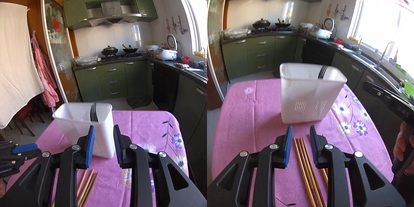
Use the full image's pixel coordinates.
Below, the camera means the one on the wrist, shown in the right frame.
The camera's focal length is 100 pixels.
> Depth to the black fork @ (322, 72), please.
0.235 m
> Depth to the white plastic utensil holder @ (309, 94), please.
0.204 m
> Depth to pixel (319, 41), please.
1.079 m
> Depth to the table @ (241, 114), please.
0.253 m
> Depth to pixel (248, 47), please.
1.087 m
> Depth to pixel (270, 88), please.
0.364 m
